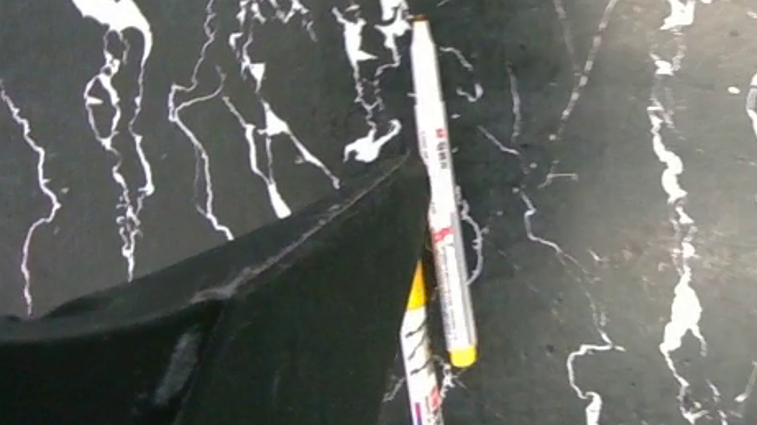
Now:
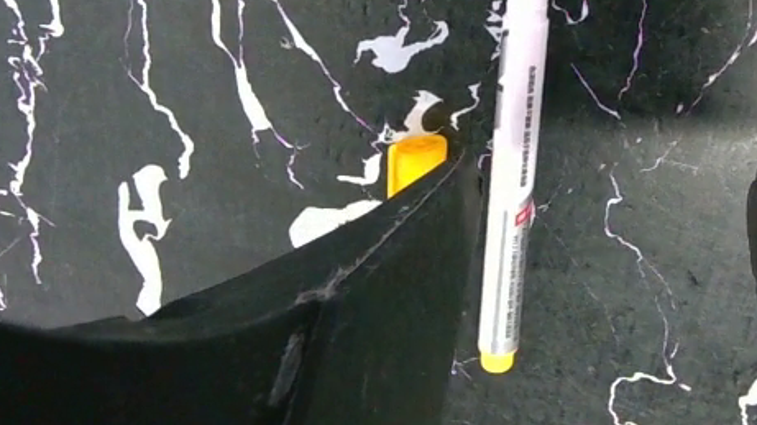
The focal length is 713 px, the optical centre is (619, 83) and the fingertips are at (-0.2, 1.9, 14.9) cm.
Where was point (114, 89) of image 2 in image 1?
[188, 222]
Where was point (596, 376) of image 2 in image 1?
[555, 357]
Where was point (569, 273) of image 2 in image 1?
[514, 276]
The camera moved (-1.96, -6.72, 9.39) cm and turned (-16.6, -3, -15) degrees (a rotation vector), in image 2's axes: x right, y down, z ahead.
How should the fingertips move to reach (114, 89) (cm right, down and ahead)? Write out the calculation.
In image 1: (188, 222)
Lens distortion: small
Without the rotation = (188, 222) rotated by (16.6, 3, 15) degrees = (240, -94)
Parallax in y = -94 - 89 = -183 px
Pixels from centre = -94 - 83 = -177 px
Depth = (focal length * move down - pixels from centre * move ahead) / parallax = (713 * (-6.72) - (-177) * 9.39) / (-183) = (-4791.36 - (-1662.03)) / (-183) = -3129.33 / (-183) = 17.1 cm
Right of the camera: about -12.3 cm
Down from the camera: about 0.1 cm
From the fingertips = (right, down, depth) - fingertips = (-12.3, 0.1, 17.1) - (-0.2, 1.9, 14.9) = (-12.1, -1.8, 2.2) cm
Between the fingers? no
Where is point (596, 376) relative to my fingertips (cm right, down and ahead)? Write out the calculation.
In image 1: (555, 357)
Lens distortion: small
Without the rotation = (555, 357) rotated by (16.6, 3, 15) degrees = (557, 121)
Parallax in y = 121 - 376 = -255 px
Pixels from centre = 121 - 83 = 38 px
Depth = (focal length * move down - pixels from centre * move ahead) / parallax = (713 * (-6.72) - 38 * 9.39) / (-255) = (-4791.36 - 356.82) / (-255) = -5148.18 / (-255) = 20.2 cm
Right of the camera = (x - centre x) * depth / focal length = (596 - 619) * 20.2 / 713 = -0.7 cm
Down from the camera = (y - centre y) * depth / focal length = (376 - 83) * 20.2 / 713 = 8.3 cm
From the fingertips = (right, down, depth) - fingertips = (-0.7, 8.3, 20.2) - (-0.2, 1.9, 14.9) = (-0.5, 6.4, 5.3) cm
Between the fingers? no
